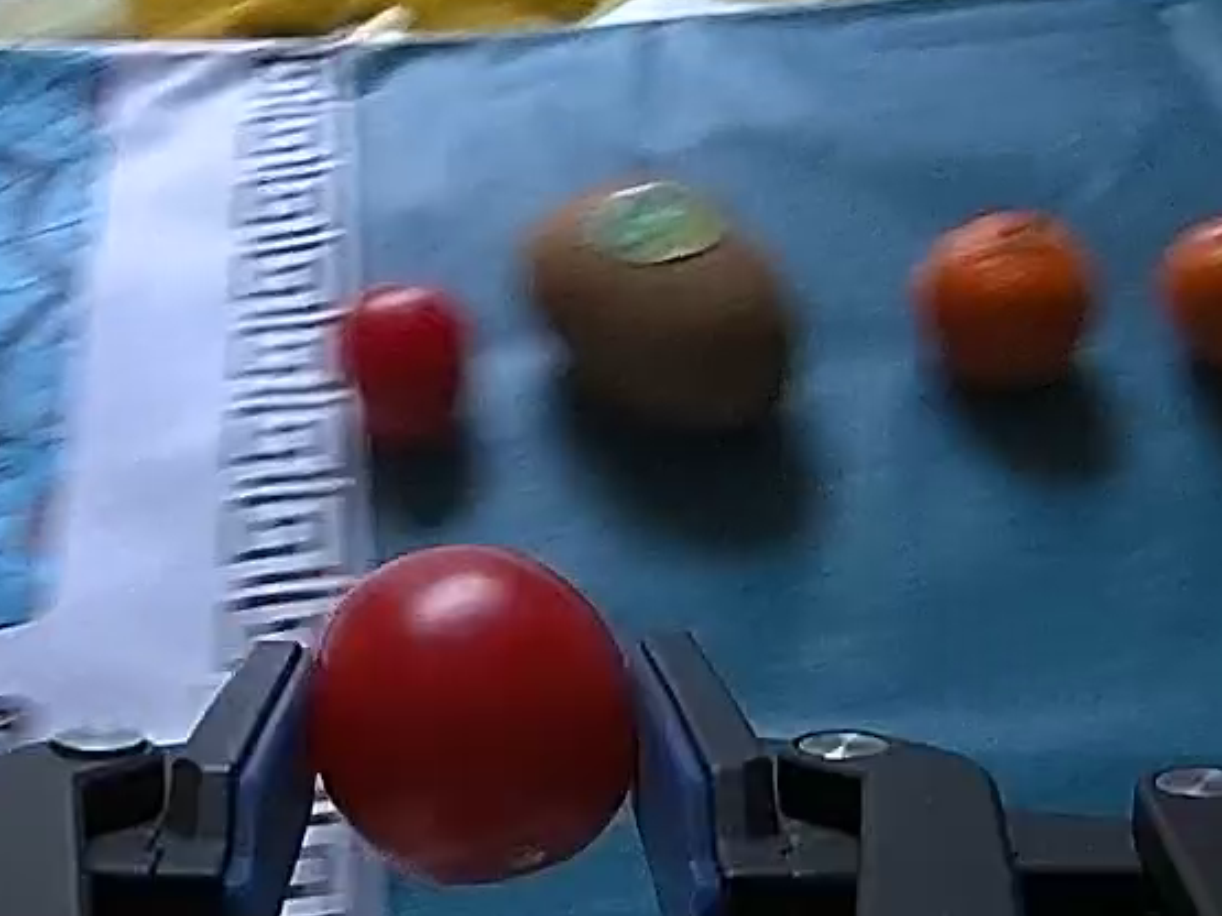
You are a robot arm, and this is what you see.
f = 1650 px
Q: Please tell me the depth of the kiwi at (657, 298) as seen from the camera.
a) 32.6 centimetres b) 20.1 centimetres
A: a
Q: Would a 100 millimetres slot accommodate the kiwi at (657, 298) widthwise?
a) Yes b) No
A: a
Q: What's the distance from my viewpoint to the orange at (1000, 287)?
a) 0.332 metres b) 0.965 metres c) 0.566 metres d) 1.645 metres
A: a
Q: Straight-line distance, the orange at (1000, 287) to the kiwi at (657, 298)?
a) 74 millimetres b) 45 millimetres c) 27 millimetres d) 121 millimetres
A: a
